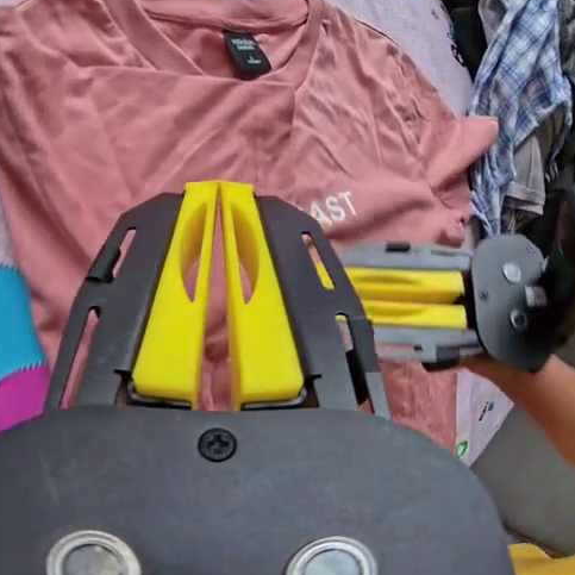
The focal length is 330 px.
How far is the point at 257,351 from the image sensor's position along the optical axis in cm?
7.5

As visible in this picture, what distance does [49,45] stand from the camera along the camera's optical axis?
16.9 centimetres

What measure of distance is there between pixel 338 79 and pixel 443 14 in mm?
500

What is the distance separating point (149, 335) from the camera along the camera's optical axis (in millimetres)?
72

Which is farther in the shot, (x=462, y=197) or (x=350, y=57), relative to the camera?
(x=462, y=197)

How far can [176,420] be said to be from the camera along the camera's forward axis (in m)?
0.056

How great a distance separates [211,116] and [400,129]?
0.290 metres

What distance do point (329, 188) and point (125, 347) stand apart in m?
0.310

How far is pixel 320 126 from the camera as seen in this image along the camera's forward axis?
32.9 centimetres

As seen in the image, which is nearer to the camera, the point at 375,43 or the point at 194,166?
the point at 194,166

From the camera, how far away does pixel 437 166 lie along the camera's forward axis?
1.586 ft

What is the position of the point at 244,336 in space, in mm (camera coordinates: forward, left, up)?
(78, 9, -11)

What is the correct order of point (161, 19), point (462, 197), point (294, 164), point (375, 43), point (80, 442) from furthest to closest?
1. point (462, 197)
2. point (375, 43)
3. point (294, 164)
4. point (161, 19)
5. point (80, 442)

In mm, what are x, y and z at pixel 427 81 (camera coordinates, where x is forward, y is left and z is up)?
(476, -257, 321)

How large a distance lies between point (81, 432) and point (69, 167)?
9.09 inches

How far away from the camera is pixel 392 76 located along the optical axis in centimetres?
41.3

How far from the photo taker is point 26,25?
0.151 meters

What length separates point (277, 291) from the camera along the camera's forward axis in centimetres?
8.7

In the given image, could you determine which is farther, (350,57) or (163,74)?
(350,57)

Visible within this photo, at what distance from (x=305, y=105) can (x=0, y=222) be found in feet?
0.996

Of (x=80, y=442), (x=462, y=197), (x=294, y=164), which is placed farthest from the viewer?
(x=462, y=197)

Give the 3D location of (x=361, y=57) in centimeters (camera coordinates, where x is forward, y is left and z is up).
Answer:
(36.7, -11.3, 28.7)

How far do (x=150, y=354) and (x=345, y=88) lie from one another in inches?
15.73
